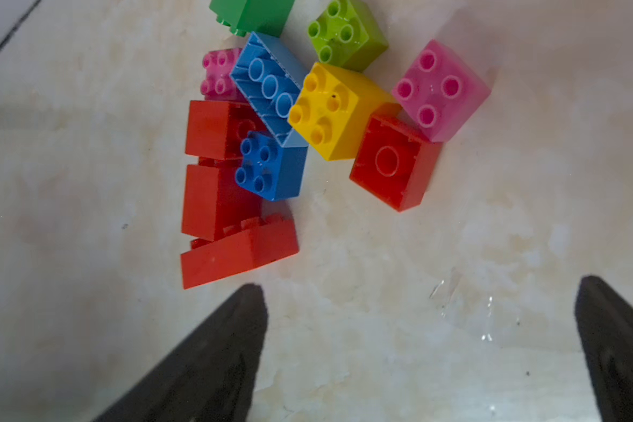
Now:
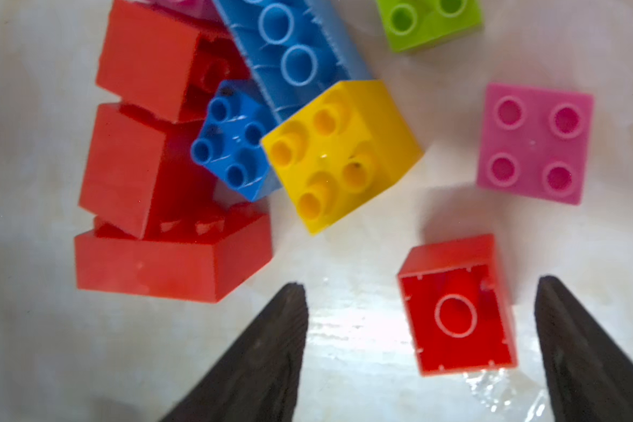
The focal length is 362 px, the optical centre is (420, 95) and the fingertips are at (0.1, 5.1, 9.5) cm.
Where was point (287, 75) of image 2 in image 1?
[277, 112]
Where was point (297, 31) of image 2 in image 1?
[281, 87]
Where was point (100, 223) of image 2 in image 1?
[193, 242]
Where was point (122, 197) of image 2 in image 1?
[201, 217]
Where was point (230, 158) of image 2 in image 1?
[256, 176]
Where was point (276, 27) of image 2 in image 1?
[270, 88]
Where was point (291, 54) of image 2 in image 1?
[280, 100]
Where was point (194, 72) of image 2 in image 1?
[231, 127]
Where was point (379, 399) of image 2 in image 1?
[381, 345]
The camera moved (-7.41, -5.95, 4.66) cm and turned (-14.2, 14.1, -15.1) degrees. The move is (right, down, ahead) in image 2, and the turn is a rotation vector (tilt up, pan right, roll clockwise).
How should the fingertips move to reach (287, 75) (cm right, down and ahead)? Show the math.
Match in image 1: (277, 112)
Lens distortion: small
Corrected for the turn = (277, 112) rotated by (14.2, -14.1, 15.1) degrees = (167, -41)
Disparity in x = 167 - 287 = -120 px
Pixels from centre = 167 - 420 = -253 px
Depth = (focal length * move right - pixels from centre * move ahead) / disparity = (362 * (-7.41) - (-253) * 4.66) / (-120) = (-2682.42 - (-1178.98)) / (-120) = -1503.44 / (-120) = 12.5 cm
Right of the camera = (x - centre x) * depth / focal length = (287 - 420) * 12.5 / 362 = -4.6 cm
Down from the camera = (y - centre y) * depth / focal length = (75 - 95) * 12.5 / 362 = -0.7 cm
Offset = (right, down, depth) - fingertips = (-4.6, -0.7, 12.5) - (0.1, 5.1, 9.5) = (-4.7, -5.8, 3.0) cm
Would the fingertips close on that exact spot? no
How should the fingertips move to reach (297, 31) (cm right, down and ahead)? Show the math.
Match in image 1: (281, 87)
Lens distortion: small
Corrected for the turn = (281, 87) rotated by (14.2, -14.1, 15.1) degrees = (177, -70)
Disparity in x = 177 - 297 = -120 px
Pixels from centre = 177 - 420 = -243 px
Depth = (focal length * move right - pixels from centre * move ahead) / disparity = (362 * (-7.41) - (-243) * 4.66) / (-120) = (-2682.42 - (-1132.38)) / (-120) = -1550.04 / (-120) = 12.9 cm
Right of the camera ≈ -4.4 cm
Down from the camera ≈ -2.1 cm
Offset = (right, down, depth) - fingertips = (-4.4, -2.1, 12.9) - (0.1, 5.1, 9.5) = (-4.5, -7.2, 3.4) cm
Would the fingertips close on that exact spot? no
